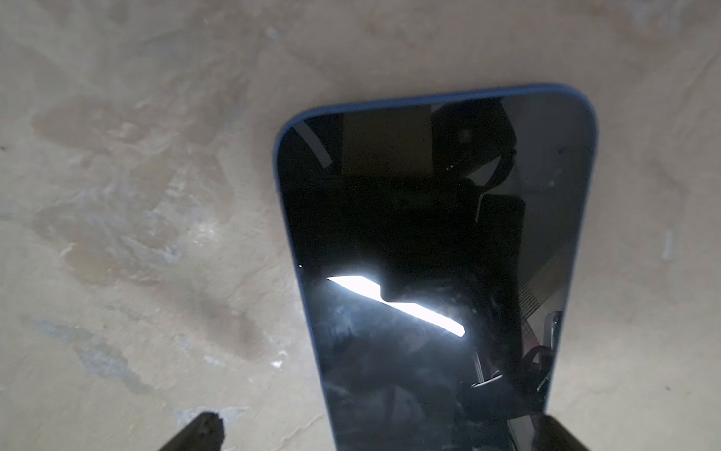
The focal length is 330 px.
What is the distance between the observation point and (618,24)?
0.070 meters

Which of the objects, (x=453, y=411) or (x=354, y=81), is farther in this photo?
(x=453, y=411)

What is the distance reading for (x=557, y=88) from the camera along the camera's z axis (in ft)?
0.242

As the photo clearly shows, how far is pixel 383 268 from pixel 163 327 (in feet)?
0.238

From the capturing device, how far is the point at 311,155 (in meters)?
0.082

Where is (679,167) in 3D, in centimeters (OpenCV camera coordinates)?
(8.2, -1.4, 8.0)

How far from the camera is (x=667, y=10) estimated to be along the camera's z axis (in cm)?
6.9

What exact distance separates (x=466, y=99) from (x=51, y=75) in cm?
9.5

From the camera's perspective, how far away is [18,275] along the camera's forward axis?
0.339ft

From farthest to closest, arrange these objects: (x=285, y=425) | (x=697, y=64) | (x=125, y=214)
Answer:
1. (x=285, y=425)
2. (x=125, y=214)
3. (x=697, y=64)

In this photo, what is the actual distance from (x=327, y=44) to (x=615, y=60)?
0.212ft

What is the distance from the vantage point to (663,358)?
102mm

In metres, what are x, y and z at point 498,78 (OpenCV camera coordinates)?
(0.032, -0.031, 0.075)

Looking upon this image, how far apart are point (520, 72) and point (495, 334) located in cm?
6.9

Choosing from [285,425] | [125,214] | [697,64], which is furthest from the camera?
[285,425]

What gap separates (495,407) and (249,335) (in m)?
0.087

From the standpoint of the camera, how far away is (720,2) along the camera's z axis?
0.067 meters

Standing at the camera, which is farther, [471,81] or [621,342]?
[621,342]

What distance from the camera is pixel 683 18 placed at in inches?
2.71

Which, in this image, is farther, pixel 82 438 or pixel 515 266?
pixel 82 438

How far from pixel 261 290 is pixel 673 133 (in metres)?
0.116

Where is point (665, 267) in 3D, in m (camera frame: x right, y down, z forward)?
(0.090, 0.012, 0.090)

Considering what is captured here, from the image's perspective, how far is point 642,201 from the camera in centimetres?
8.4
